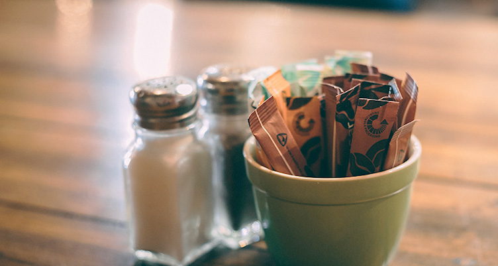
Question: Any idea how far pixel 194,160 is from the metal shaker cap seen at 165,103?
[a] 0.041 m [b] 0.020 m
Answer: a

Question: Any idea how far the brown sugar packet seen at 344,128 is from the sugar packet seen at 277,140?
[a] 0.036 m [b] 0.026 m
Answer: a

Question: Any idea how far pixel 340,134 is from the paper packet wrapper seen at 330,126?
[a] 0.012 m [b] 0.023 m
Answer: a

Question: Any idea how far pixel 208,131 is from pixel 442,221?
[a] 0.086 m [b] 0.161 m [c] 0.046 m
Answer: b

